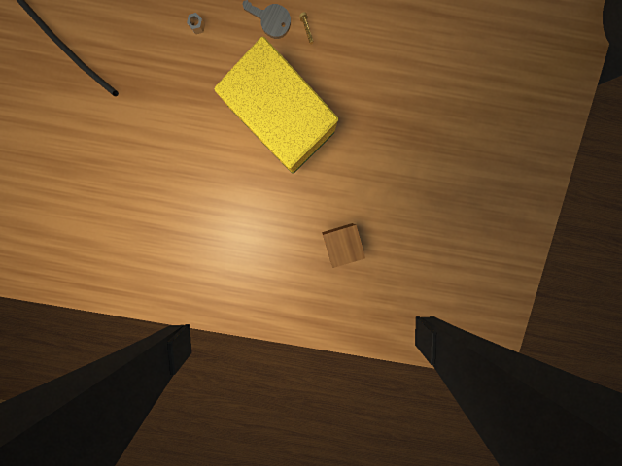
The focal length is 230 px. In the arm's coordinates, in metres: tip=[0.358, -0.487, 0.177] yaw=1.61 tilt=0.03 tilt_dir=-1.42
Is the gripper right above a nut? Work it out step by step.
Nut: pixel (194, 19)
Where the gripper would land: (309, 262)
Offset right in the picture ≈ -0.104 m
Offset up in the picture ≈ 0.237 m
Picture right, in the arm's axes = (cos(yaw), sin(yaw)) = (cos(1.61), sin(1.61)) = (-0.039, 0.999)
Picture up, in the arm's axes = (-sin(yaw), cos(yaw)) = (-0.999, -0.039)
Move = offset right * picture right + offset up * picture up = -0.104 * (-0.039, 0.999) + 0.237 * (-0.999, -0.039) = (-0.233, -0.113) m
Target = tip + move = (0.358, -0.487) + (-0.233, -0.113) = (0.125, -0.600) m
Length of the move = sqrt((-0.233)^2 + (-0.113)^2) = 0.259 m
Lined up (within 0.02 m)? 0.259 >= 0.02, so no
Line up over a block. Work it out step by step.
Block: pixel (343, 245)
Where the gripper would land: (309, 262)
Offset right in the picture ≈ 0.033 m
Offset up in the picture ≈ 0.023 m
Picture right, in the arm's axes = (cos(yaw), sin(yaw)) = (cos(1.61), sin(1.61)) = (-0.039, 0.999)
Picture up, in the arm's axes = (-sin(yaw), cos(yaw)) = (-0.999, -0.039)
Move = offset right * picture right + offset up * picture up = 0.033 * (-0.039, 0.999) + 0.023 * (-0.999, -0.039) = (-0.024, 0.032) m
Target = tip + move = (0.358, -0.487) + (-0.024, 0.032) = (0.334, -0.455) m
Length of the move = sqrt((-0.024)^2 + 0.032^2) = 0.040 m
Lined up to begin with (within 0.02 m)? 0.040 >= 0.02, so no
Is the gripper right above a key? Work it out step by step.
Key: pixel (271, 18)
Where the gripper would land: (309, 262)
Offset right in the picture ≈ -0.031 m
Offset up in the picture ≈ 0.236 m
Picture right, in the arm's axes = (cos(yaw), sin(yaw)) = (cos(1.61), sin(1.61)) = (-0.039, 0.999)
Picture up, in the arm's axes = (-sin(yaw), cos(yaw)) = (-0.999, -0.039)
Move = offset right * picture right + offset up * picture up = -0.031 * (-0.039, 0.999) + 0.236 * (-0.999, -0.039) = (-0.235, -0.040) m
Target = tip + move = (0.358, -0.487) + (-0.235, -0.040) = (0.123, -0.527) m
Length of the move = sqrt((-0.235)^2 + (-0.040)^2) = 0.238 m
Lined up (within 0.02 m)? 0.238 >= 0.02, so no
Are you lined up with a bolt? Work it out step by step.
Bolt: pixel (304, 19)
Where the gripper would land: (309, 262)
Offset right in the picture ≈ 0.000 m
Offset up in the picture ≈ 0.232 m
Picture right, in the arm's axes = (cos(yaw), sin(yaw)) = (cos(1.61), sin(1.61)) = (-0.039, 0.999)
Picture up, in the arm's axes = (-sin(yaw), cos(yaw)) = (-0.999, -0.039)
Move = offset right * picture right + offset up * picture up = 0.000 * (-0.039, 0.999) + 0.232 * (-0.999, -0.039) = (-0.232, -0.009) m
Target = tip + move = (0.358, -0.487) + (-0.232, -0.009) = (0.126, -0.496) m
Length of the move = sqrt((-0.232)^2 + (-0.009)^2) = 0.232 m
Lined up (within 0.02 m)? 0.232 >= 0.02, so no
